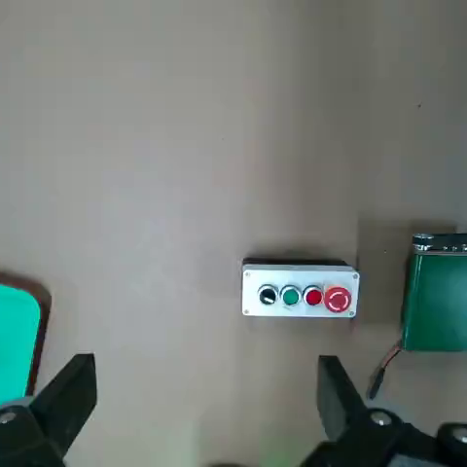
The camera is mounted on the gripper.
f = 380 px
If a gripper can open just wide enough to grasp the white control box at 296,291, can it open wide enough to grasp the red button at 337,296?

yes

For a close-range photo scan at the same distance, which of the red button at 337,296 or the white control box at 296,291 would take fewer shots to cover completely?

the red button

